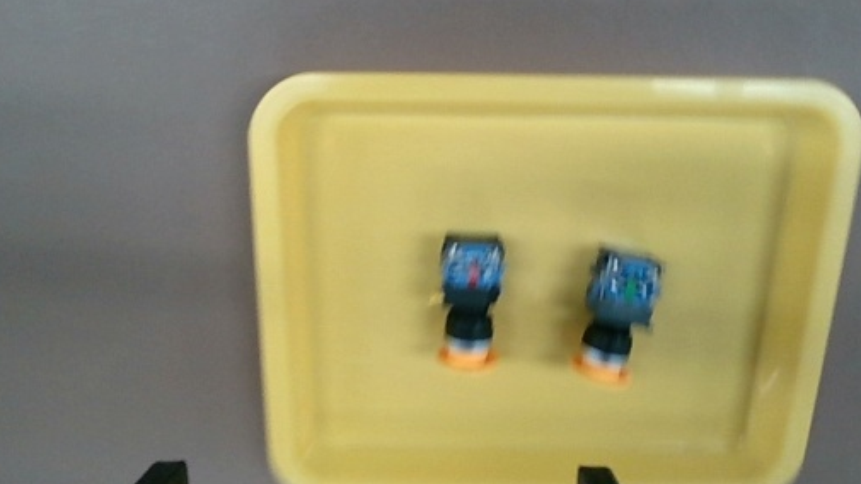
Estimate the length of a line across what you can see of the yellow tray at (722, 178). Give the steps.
Real size ≈ 33.1 cm
Edges: (258, 287), (834, 295)
Apparent size = sqrt((834 - 258)^2 + (295 - 287)^2) = 576 px
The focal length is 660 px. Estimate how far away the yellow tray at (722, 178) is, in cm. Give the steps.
Distance from the camera = focal length * real size / apparent size = 660 * 33.1 / 576 = 37.9 cm
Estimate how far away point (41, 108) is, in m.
0.371
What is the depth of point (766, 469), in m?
0.414
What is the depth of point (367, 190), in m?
0.386
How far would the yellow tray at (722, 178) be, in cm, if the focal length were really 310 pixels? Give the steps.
Distance from the camera = focal length * real size / apparent size = 310 * 33.1 / 576 = 17.8 cm
